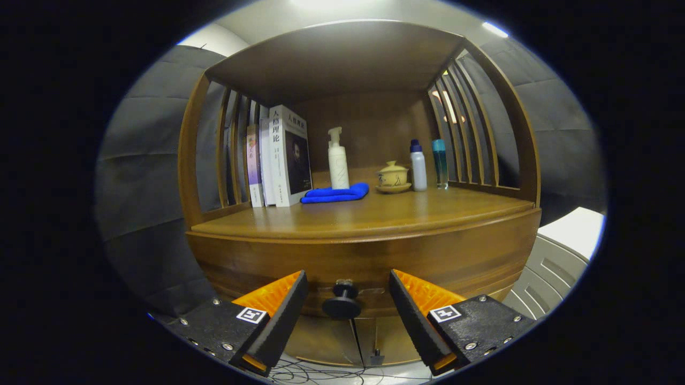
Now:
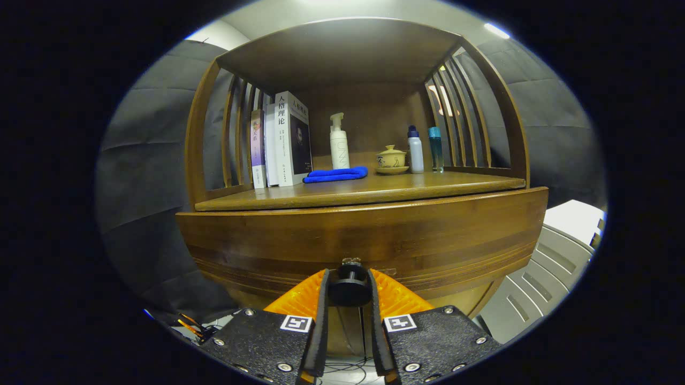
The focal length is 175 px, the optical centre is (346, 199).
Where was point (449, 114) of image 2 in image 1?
[454, 122]
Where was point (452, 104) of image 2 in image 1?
[456, 110]
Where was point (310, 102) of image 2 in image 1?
[309, 114]
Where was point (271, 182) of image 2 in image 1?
[268, 201]
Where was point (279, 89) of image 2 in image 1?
[273, 102]
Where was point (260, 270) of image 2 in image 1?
hidden
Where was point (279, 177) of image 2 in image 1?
[275, 197]
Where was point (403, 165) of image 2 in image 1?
[405, 183]
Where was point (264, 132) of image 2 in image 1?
[259, 150]
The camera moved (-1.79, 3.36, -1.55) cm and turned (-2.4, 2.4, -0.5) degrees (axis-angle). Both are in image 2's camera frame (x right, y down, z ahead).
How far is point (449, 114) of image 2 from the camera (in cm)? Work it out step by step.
Match in image 1: (454, 122)
Lens distortion: too large to triangulate
Depth ≈ 36.4 cm
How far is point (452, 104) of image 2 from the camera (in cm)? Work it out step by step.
Match in image 1: (456, 110)
Lens distortion: too large to triangulate
Depth ≈ 31.3 cm
